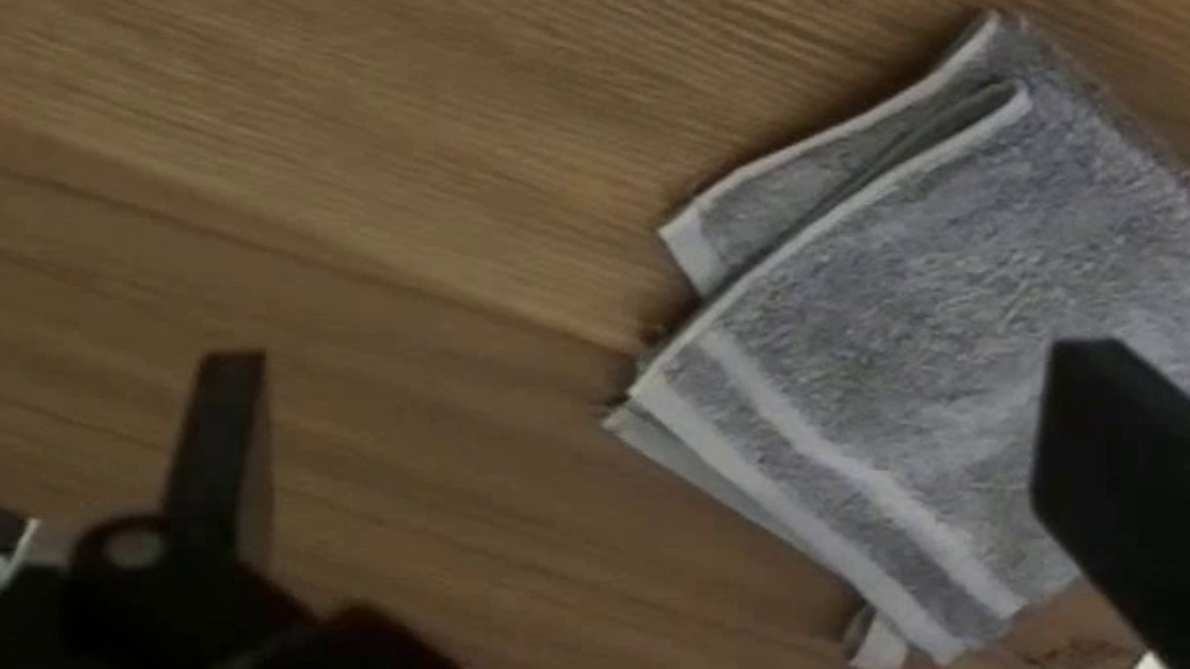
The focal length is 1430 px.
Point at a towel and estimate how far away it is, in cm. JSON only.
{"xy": [979, 224], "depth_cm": 44.9}
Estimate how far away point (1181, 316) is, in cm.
45.5
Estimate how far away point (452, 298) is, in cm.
49.9
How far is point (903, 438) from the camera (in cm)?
49.4
